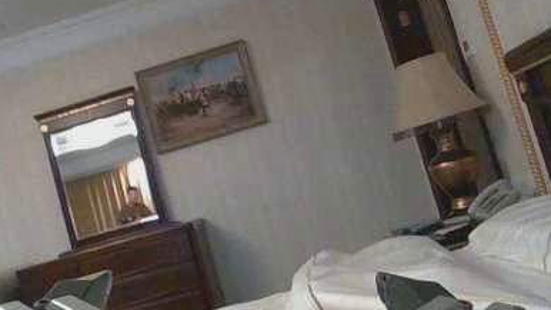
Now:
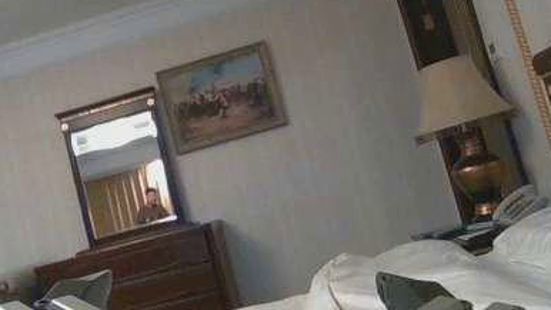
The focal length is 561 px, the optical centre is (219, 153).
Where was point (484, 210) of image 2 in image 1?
[460, 205]
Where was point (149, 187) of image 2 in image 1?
[130, 186]
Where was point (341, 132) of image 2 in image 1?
[321, 129]
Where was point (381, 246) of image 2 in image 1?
[360, 243]
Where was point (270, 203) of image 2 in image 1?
[251, 201]
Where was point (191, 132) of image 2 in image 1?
[171, 131]
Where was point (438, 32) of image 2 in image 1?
[414, 29]
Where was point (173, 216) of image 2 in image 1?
[155, 215]
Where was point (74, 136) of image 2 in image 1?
[54, 137]
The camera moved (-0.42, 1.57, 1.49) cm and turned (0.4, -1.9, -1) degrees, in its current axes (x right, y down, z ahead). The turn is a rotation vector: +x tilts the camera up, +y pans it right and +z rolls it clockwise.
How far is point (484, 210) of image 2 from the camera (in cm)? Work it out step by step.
Match in image 1: (460, 205)
Lens distortion: small
Corrected for the turn = (460, 205) rotated by (-0.4, 1.9, 1) degrees = (482, 214)
Shift in y = 214 - 210 = 4 px, too small to triangulate
Depth by eye ≈ 235.8 cm
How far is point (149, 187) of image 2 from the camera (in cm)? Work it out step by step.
Match in image 1: (130, 186)
Lens distortion: small
Corrected for the turn = (130, 186) rotated by (-0.4, 1.9, 1) degrees = (148, 188)
Shift in x = 148 - 149 = -1 px, too small to triangulate
Depth by eye ≈ 382.7 cm
